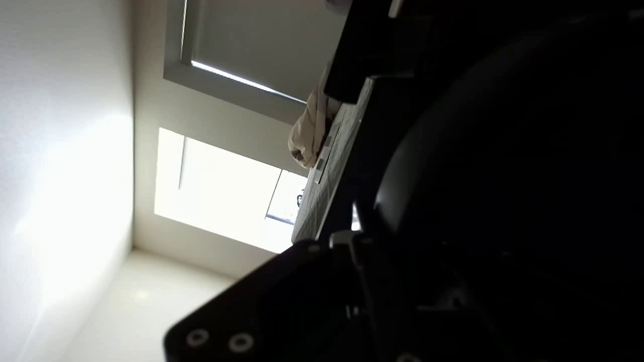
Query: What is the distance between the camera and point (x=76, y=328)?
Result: It's roughly 3.67 m from the lens.
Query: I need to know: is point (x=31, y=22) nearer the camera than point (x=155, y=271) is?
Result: Yes.
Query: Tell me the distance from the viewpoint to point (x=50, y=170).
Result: It's roughly 2.50 m from the lens.
